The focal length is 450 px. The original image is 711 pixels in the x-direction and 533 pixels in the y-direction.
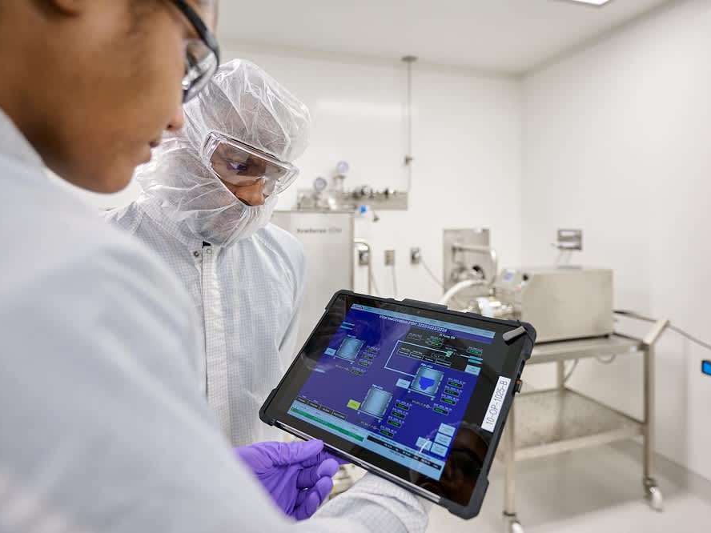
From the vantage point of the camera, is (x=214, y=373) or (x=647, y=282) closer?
(x=214, y=373)

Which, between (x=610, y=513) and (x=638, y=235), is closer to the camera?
(x=610, y=513)

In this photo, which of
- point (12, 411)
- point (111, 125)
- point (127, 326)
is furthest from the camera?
point (111, 125)

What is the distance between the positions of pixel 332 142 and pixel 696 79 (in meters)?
1.96

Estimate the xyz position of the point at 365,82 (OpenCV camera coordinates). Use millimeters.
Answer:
(68, -1221, 2972)

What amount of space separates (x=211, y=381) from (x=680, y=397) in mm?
2278

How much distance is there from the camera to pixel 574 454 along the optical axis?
98.9 inches

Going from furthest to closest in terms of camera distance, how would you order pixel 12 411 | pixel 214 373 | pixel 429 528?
pixel 429 528 → pixel 214 373 → pixel 12 411

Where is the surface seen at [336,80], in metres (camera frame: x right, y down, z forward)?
(-0.12, -1.21, 2.91)

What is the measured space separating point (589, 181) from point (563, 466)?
167cm

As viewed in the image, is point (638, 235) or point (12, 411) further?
point (638, 235)

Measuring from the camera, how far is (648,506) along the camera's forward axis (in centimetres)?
200

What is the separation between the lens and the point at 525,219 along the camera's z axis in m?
3.32

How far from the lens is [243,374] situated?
1039 mm

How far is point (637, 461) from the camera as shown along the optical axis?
7.82ft

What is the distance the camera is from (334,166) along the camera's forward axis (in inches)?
116

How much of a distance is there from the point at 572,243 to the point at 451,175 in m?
0.94

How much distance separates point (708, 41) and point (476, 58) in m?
1.32

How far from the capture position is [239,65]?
3.43 ft

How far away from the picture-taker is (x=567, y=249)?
2810mm

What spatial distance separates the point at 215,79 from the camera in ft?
3.35

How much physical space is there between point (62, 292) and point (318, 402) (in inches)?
21.2

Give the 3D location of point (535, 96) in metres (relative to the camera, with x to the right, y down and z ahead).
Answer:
(1.30, -1.23, 3.19)
